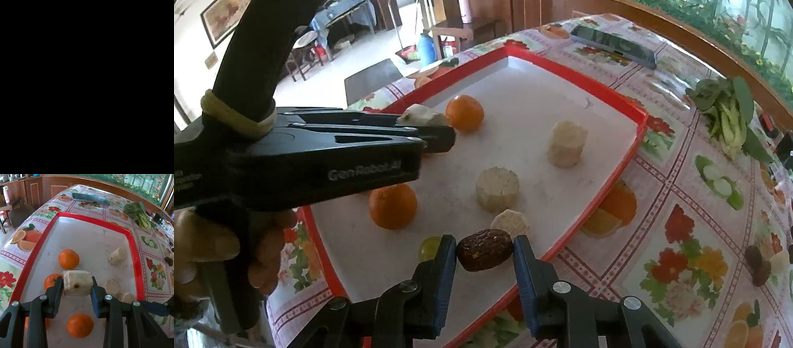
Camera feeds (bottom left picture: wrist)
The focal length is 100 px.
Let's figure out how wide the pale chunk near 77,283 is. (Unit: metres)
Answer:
Approximately 0.033 m
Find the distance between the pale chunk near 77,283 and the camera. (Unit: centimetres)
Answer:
Approximately 9.7 cm
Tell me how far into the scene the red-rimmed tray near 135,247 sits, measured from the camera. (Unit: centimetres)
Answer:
Approximately 18.6 cm
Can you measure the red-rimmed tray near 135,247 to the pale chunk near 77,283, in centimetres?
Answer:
Approximately 16.9 cm
